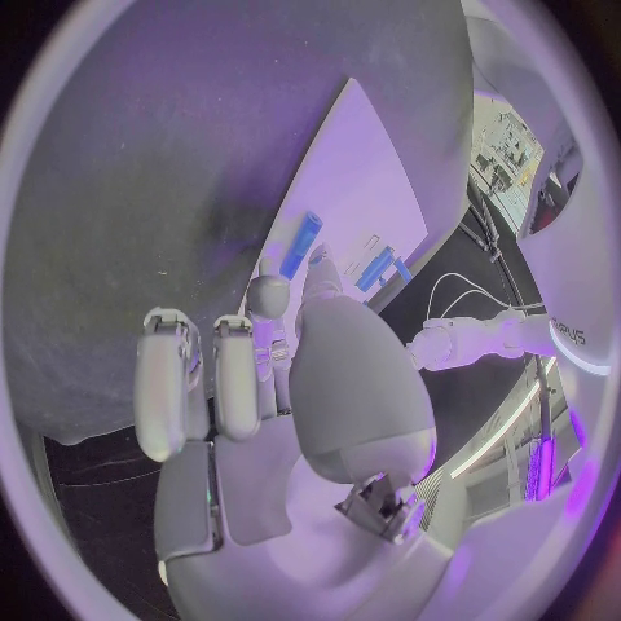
Query: At what distance from the camera does the spot at column 333, row 137 appear? Tell me briefly.
Result: About 9.0 cm.
Query: At what distance from the camera does the spot at column 409, row 238 appear? Tell me briefly.
Result: About 29.3 cm.
Query: At what distance from the camera does the spot at column 189, row 282 appear? Tell me briefly.
Result: About 11.6 cm.
Query: At what distance from the camera does the spot at column 236, row 202 appear? Tell me briefly.
Result: About 9.5 cm.
Query: At what distance from the camera does the spot at column 346, row 256 appear? Tell me briefly.
Result: About 20.4 cm.
